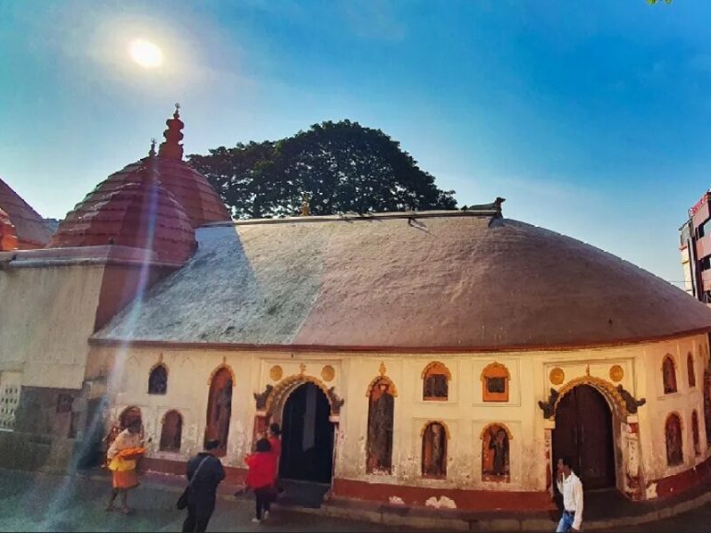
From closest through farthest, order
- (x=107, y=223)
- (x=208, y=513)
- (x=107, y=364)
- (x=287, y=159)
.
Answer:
(x=208, y=513) → (x=107, y=364) → (x=107, y=223) → (x=287, y=159)

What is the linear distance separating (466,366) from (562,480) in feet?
7.84

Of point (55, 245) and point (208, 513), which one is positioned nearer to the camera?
point (208, 513)

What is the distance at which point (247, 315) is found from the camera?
10214 mm

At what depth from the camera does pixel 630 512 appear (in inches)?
289

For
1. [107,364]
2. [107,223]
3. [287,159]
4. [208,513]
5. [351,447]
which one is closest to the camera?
[208,513]

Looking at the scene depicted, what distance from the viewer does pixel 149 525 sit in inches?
310

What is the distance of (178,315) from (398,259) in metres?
5.54

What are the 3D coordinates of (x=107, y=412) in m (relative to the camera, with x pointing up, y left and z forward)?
(-3.43, 5.77, 10.66)

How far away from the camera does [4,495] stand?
9.46 m

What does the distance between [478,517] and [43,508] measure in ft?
26.7

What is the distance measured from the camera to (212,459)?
7.22 m

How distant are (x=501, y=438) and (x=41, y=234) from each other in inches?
1050

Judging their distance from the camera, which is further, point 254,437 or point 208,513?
point 254,437

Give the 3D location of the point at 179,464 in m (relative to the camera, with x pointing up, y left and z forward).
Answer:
(-4.31, 3.78, 9.75)

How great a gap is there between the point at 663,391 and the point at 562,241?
4179 mm

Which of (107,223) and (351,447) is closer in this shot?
(351,447)

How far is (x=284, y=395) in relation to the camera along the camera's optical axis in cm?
934

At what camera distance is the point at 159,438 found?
33.0 feet

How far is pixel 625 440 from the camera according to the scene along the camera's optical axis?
7.94m

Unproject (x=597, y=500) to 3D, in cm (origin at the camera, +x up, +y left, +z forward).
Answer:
(-446, -461, 787)

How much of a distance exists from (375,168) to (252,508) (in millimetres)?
25904

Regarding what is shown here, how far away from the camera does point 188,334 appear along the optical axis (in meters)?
10.1
